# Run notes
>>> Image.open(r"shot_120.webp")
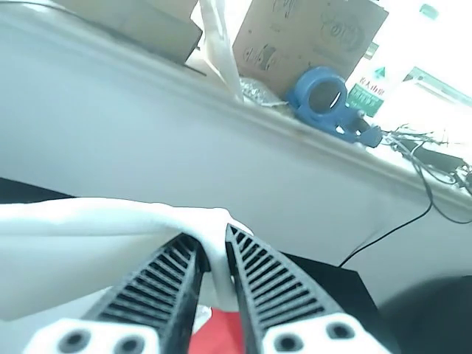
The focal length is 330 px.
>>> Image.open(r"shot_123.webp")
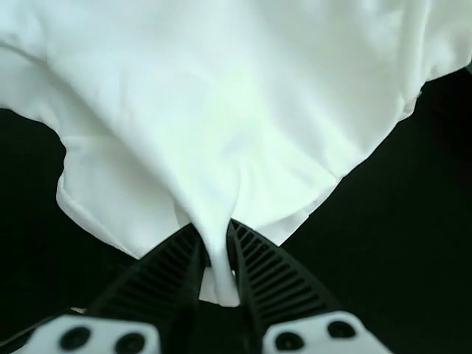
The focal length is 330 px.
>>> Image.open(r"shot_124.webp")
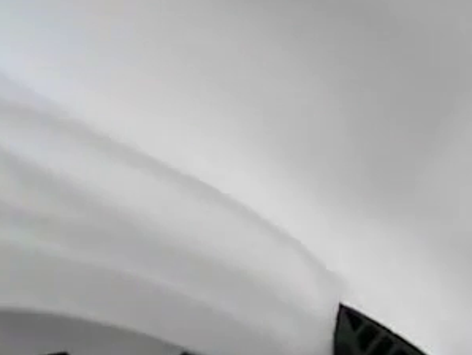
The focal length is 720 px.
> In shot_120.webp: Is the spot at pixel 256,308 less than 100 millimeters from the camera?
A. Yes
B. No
A. Yes
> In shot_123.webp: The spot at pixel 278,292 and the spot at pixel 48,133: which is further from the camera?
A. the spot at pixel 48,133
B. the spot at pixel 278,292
A. the spot at pixel 48,133
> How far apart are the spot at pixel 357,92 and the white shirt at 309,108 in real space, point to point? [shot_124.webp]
9 millimeters
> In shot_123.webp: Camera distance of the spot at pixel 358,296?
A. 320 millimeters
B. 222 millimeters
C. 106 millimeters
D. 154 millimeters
B. 222 millimeters
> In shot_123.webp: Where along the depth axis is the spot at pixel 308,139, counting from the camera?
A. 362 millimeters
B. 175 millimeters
B. 175 millimeters
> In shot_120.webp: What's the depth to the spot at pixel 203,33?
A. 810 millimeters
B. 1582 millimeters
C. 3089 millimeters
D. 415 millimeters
D. 415 millimeters
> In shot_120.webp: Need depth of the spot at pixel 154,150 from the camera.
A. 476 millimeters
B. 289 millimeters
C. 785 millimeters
A. 476 millimeters
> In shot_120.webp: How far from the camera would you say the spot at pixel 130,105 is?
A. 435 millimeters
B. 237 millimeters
A. 435 millimeters
